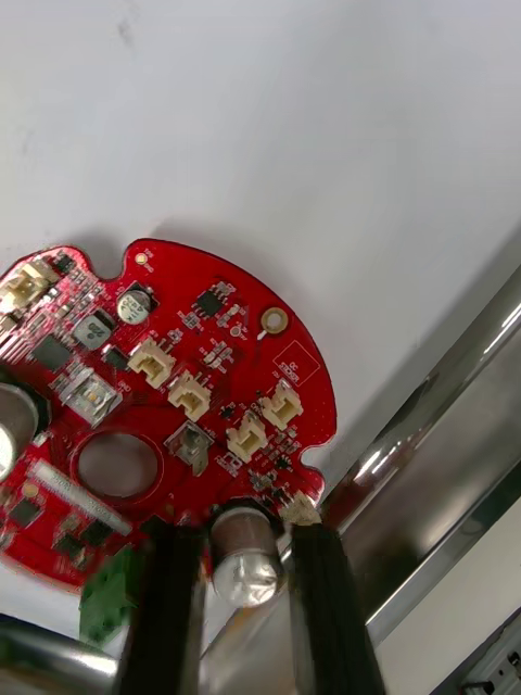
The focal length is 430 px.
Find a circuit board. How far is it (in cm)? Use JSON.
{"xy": [219, 384], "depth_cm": 9.8}
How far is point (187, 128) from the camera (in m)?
0.092
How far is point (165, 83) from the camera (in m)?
0.088
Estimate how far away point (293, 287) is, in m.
0.108
